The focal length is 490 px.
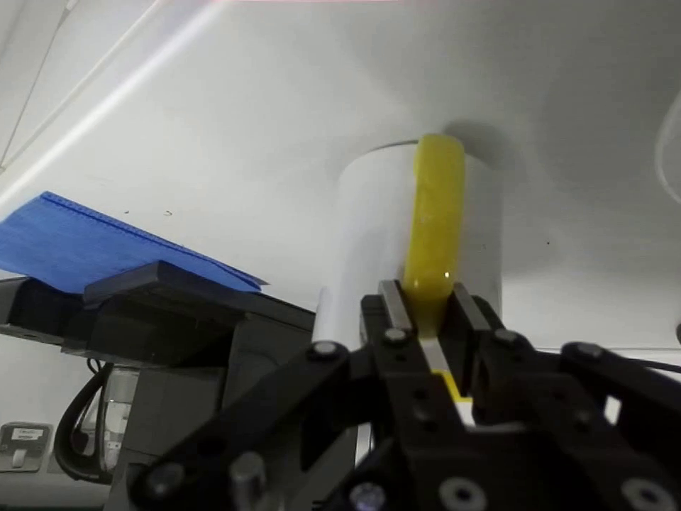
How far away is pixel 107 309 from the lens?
46.4 cm

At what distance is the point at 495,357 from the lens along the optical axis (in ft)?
0.392

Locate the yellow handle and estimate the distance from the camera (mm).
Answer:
(436, 206), 161 mm

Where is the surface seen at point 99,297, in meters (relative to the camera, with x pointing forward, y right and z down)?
(0.481, -0.242, 0.042)

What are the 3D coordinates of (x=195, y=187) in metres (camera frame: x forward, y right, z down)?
(0.281, -0.085, -0.040)

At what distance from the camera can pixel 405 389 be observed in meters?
0.099

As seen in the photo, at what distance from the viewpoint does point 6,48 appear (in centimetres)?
94.8

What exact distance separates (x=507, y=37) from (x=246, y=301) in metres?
0.353

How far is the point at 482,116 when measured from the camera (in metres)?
0.199

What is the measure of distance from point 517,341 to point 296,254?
0.256m

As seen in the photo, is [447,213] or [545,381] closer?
[545,381]

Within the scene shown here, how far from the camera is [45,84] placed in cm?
40.5

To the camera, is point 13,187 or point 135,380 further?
point 135,380

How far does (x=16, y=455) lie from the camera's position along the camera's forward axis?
0.900 m

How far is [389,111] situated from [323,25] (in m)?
0.049

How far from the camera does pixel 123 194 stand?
0.302 meters

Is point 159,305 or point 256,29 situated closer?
point 256,29

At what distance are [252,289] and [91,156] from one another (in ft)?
0.680
